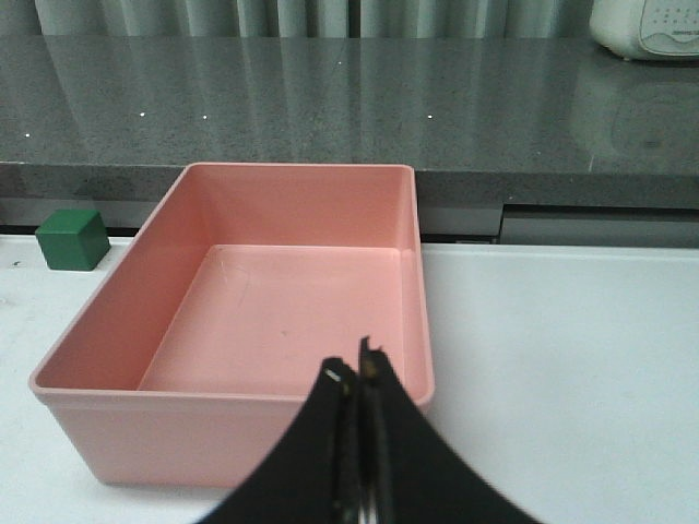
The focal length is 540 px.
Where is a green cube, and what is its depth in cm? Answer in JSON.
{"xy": [71, 237], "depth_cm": 56.6}
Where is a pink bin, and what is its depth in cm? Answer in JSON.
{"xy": [260, 270], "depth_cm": 57.8}
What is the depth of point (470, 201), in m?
0.595
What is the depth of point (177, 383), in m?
0.443
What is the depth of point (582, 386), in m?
0.442
